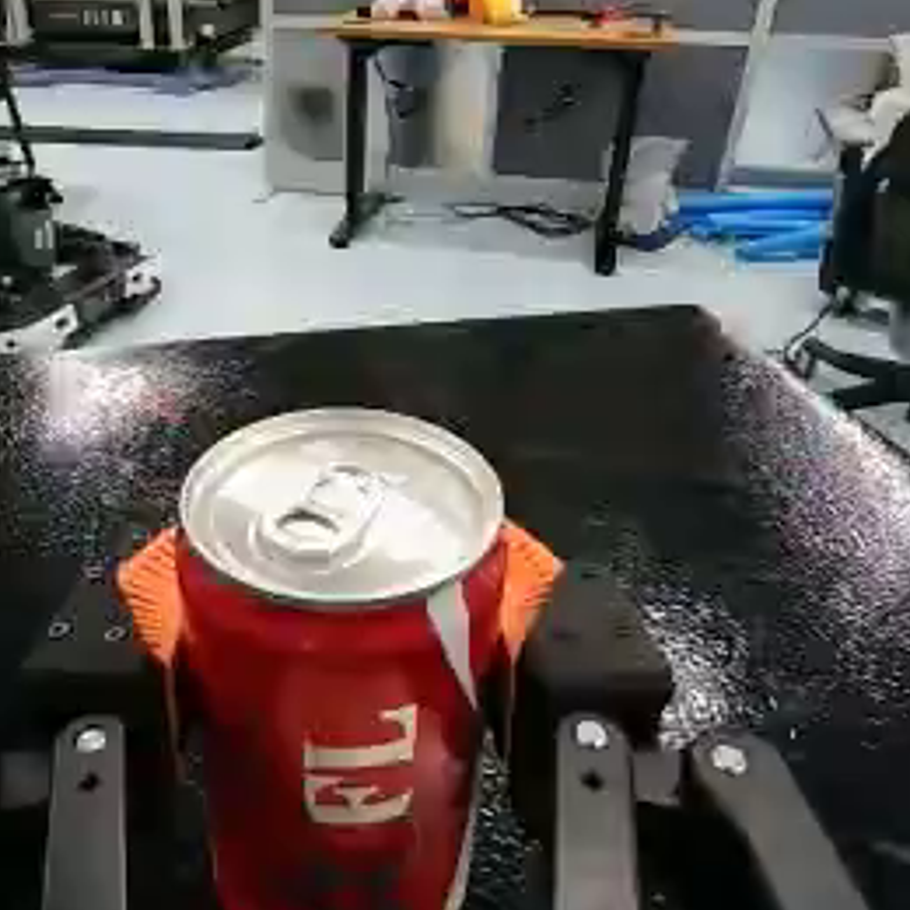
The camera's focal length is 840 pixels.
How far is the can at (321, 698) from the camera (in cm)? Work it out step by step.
Physical span ≈ 4.8 cm
Edge pixels: (194, 698), (477, 698)
Span in pixels = 477 − 194 = 283 px
Depth = focal length × physical span / span in pixels = 840 × 4.8 / 283 = 14.2 cm
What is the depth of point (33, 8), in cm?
531.9
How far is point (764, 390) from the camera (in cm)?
38.8
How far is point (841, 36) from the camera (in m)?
2.79
